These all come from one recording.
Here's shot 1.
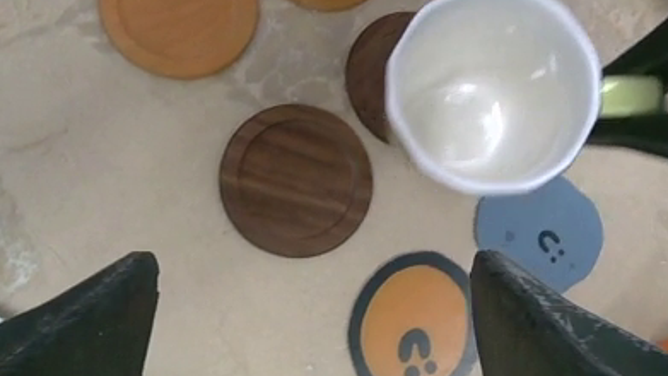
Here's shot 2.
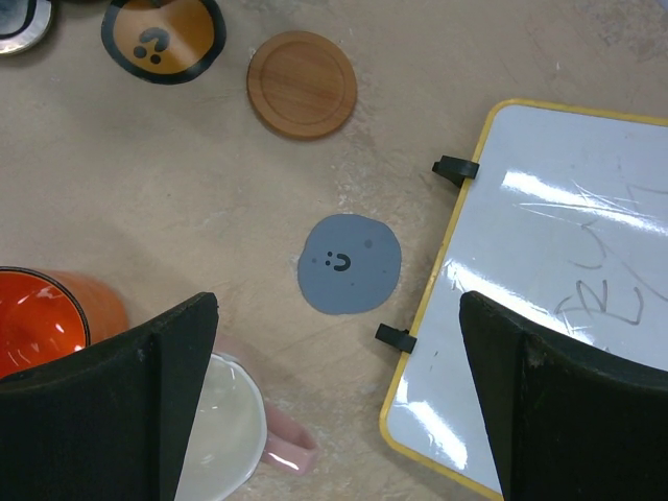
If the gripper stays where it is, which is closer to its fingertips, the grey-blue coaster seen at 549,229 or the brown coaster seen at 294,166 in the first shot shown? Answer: the brown coaster
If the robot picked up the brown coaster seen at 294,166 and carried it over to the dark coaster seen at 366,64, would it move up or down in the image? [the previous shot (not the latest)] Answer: up
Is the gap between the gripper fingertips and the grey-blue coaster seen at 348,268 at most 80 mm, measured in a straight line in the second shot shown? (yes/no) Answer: no
